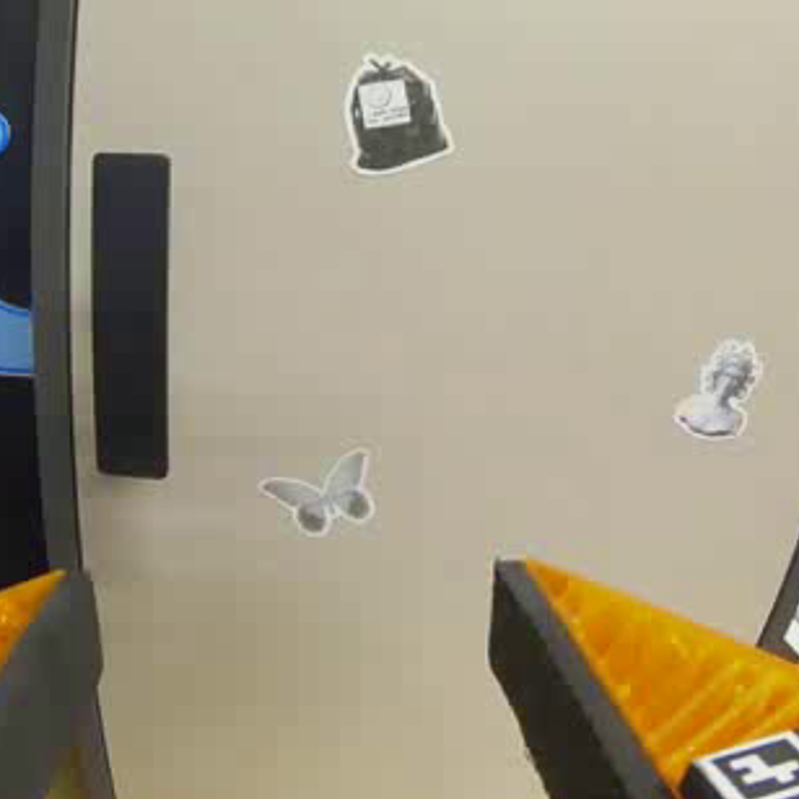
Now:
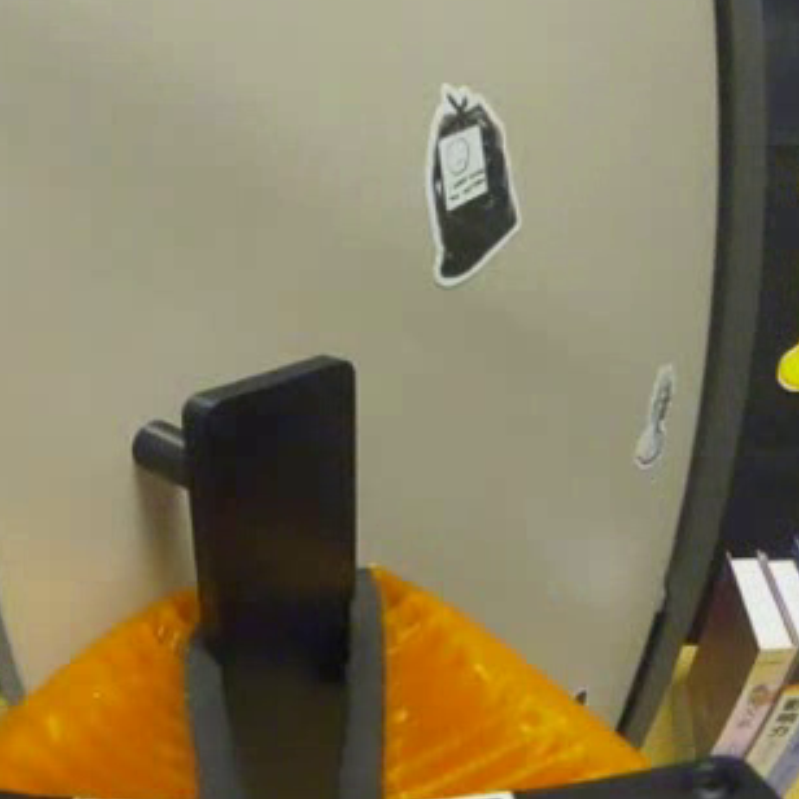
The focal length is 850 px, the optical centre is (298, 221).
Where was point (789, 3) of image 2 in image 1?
hidden
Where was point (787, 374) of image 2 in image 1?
hidden
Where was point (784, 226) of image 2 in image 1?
hidden
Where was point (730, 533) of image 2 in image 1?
hidden
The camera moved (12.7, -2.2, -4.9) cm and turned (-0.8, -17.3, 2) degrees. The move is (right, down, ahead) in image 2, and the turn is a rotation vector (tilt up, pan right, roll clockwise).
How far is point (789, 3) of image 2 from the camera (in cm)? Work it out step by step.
In image 1: hidden, so can't triangulate
Estimated depth ~ 73.6 cm
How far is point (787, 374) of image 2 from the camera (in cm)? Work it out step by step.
In image 1: hidden, so can't triangulate
Estimated depth ~ 77.9 cm
